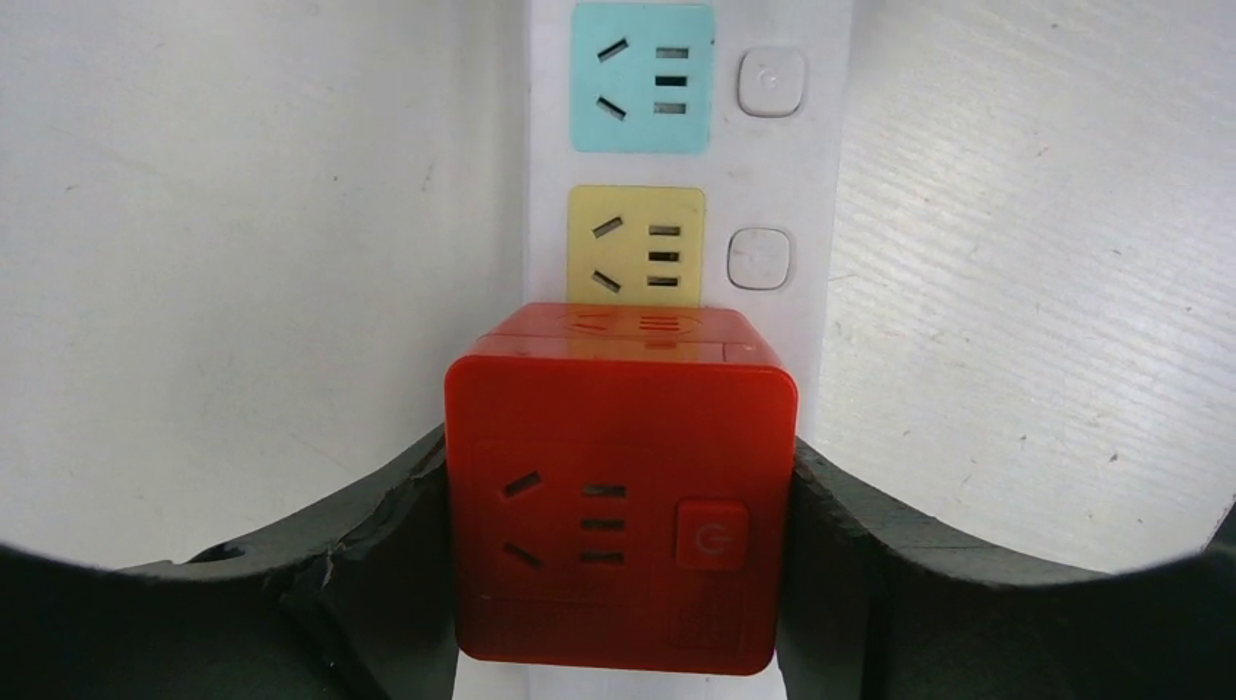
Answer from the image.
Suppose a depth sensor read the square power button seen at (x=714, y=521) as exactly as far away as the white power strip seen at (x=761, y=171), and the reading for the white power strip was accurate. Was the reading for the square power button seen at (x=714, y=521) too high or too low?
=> too high
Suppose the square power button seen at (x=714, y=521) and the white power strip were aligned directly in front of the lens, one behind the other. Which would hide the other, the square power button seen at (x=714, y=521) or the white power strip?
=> the square power button
